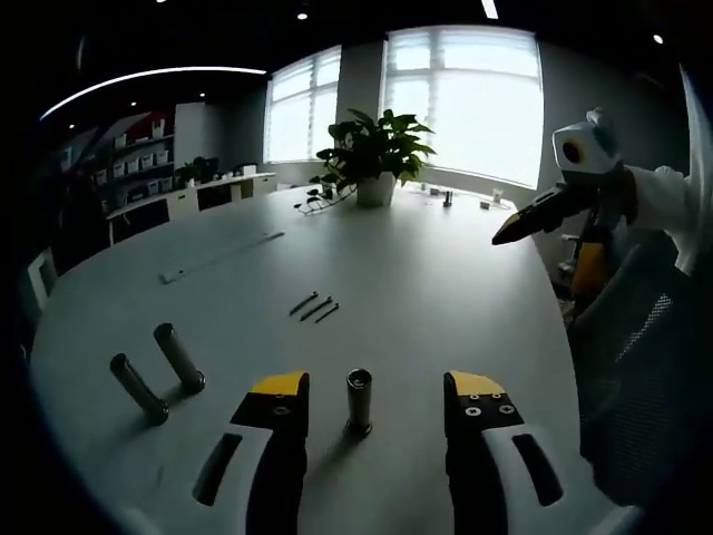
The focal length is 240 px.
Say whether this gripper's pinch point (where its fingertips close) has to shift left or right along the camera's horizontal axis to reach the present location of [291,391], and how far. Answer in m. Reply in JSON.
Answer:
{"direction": "left", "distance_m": 0.038}

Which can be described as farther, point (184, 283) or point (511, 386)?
point (184, 283)

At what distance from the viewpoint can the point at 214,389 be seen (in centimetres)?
15.2

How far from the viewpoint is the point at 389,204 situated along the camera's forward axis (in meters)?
0.846

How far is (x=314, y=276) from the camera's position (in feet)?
1.121

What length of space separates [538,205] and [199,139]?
566.0 centimetres

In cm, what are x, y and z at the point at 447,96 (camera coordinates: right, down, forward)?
(77.9, -181.3, 185.2)

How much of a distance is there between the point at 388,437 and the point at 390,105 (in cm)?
288.0

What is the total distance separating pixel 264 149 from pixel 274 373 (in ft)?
14.286

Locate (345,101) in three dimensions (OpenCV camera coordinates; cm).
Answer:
(-31.8, -210.0, 235.8)

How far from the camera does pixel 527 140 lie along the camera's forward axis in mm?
1638

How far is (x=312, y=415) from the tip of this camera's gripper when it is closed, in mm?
77

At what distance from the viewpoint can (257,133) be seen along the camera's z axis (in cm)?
343.9

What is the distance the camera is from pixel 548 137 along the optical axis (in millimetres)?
1478

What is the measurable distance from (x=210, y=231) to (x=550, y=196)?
72.4 centimetres

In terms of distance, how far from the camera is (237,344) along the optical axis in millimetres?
205

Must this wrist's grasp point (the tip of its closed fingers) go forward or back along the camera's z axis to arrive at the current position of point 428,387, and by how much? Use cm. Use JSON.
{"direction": "forward", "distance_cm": 6.5}

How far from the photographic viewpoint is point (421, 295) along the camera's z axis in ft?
1.022

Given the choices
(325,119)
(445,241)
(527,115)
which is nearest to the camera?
(445,241)

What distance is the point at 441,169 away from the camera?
7.135 feet

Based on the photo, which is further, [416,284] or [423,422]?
[416,284]

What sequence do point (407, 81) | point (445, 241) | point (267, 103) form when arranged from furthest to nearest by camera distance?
point (267, 103) > point (407, 81) > point (445, 241)

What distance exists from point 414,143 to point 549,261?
205.1 centimetres

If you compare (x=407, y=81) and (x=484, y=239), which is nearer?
(x=484, y=239)

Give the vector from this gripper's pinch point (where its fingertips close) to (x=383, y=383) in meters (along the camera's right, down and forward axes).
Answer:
(0.007, 0.035, 0.068)

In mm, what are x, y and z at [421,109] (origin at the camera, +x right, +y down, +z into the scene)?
(533, -1733, 2053)

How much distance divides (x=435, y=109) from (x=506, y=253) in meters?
2.256
